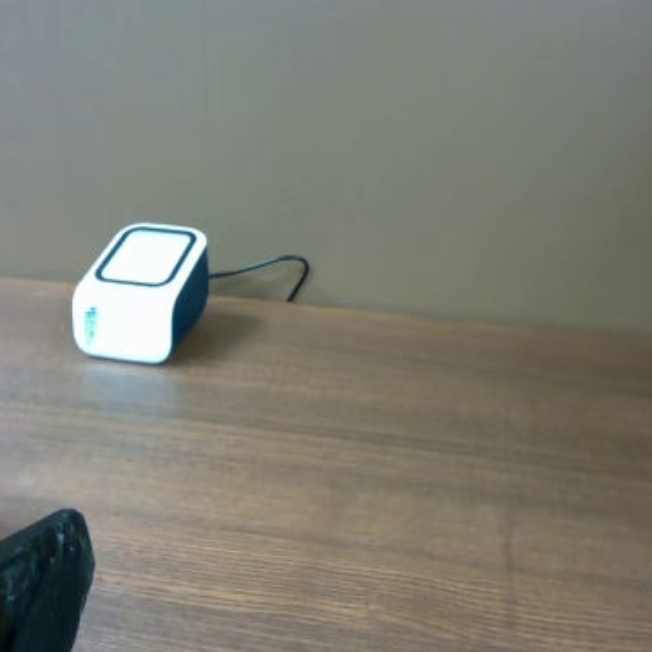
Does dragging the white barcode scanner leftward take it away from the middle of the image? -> yes
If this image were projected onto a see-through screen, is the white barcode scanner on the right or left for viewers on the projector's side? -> left
